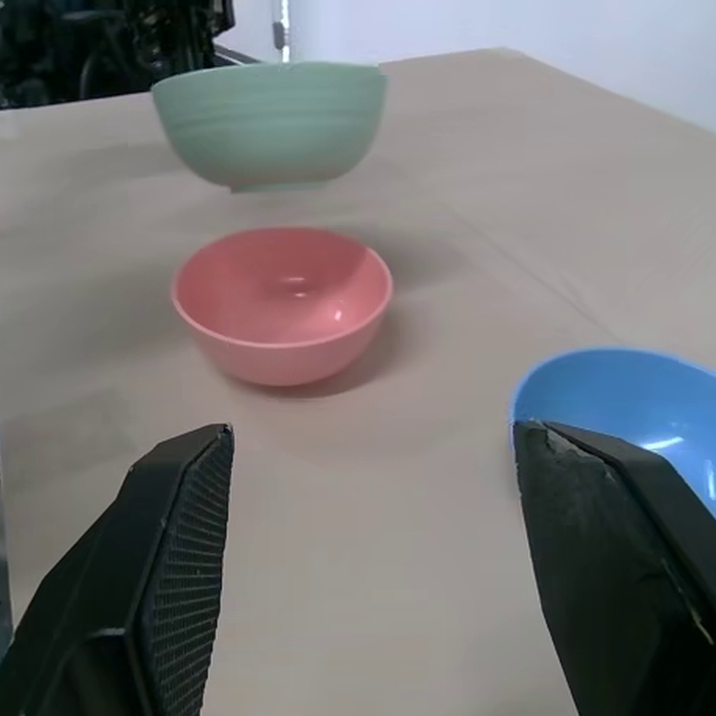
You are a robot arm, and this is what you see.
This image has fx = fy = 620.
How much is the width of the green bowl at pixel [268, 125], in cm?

6.3

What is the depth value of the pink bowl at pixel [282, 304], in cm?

41.5

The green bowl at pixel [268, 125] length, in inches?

4.6

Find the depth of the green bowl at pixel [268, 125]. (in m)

0.319

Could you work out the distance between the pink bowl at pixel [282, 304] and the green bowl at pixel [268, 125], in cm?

12.6

